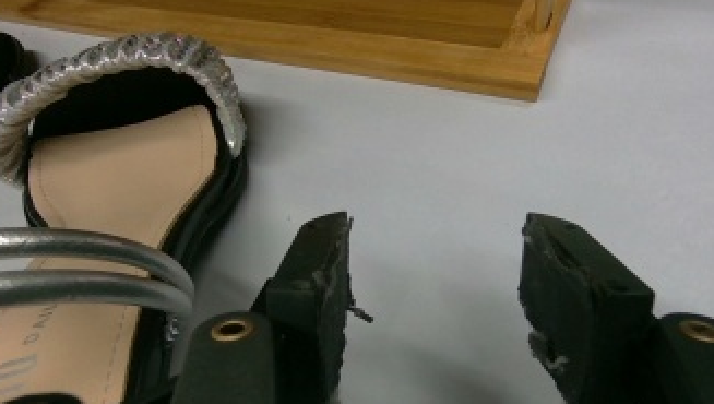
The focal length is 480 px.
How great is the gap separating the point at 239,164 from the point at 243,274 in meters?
0.046

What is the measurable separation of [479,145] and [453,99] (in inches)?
1.18

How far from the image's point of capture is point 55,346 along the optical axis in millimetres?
105

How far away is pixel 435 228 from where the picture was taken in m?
0.162

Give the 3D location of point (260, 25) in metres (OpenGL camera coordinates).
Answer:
(-0.049, 0.091, -0.253)

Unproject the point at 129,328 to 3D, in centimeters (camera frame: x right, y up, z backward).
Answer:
(-5.0, -2.8, -10.8)

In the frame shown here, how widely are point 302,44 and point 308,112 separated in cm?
4.2

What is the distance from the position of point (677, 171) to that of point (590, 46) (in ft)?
0.254

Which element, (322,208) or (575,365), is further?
(322,208)

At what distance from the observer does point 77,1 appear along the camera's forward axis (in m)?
0.311

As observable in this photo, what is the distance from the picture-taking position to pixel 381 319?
14.5cm

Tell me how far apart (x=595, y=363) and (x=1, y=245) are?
0.095 meters

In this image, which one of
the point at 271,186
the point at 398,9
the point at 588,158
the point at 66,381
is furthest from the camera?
the point at 398,9

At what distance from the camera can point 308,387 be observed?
76mm

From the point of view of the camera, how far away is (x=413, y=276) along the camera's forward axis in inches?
5.99

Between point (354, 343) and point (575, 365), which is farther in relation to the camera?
point (354, 343)

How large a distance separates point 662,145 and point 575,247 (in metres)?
0.114

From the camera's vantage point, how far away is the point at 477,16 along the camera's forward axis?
231 millimetres

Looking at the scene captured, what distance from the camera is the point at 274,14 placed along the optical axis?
26.8 cm

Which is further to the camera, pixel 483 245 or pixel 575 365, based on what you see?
pixel 483 245

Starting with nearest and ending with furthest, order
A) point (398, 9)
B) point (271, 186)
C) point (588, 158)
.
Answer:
point (588, 158), point (271, 186), point (398, 9)

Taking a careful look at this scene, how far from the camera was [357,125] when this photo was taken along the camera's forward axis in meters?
0.203

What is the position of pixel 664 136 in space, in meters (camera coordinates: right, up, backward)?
(0.115, 0.024, -0.168)
